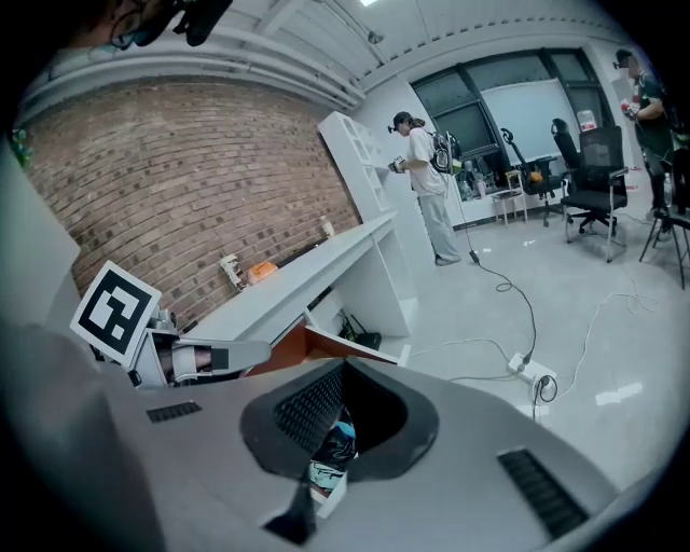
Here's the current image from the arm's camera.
> Tell me the distance from the camera to the person at [427, 179]. Give it in centimetres.
around 124 centimeters
> Let me know the depth of pixel [442, 188]. Give it in centimetres.
around 124 centimeters
> Of the two, pixel [477, 307] and pixel [477, 169], which is closest to the camera?
pixel [477, 307]
> Between pixel [218, 188] and pixel [452, 202], which is at greater depth?
pixel [452, 202]
> Is it the case that pixel [291, 312] lies farther from the camera than pixel [397, 187]? Write 1 for yes and 0 for no.
0
> What distance separates pixel [442, 188] from the person at [427, 179] (centimetres)?
around 16 centimeters
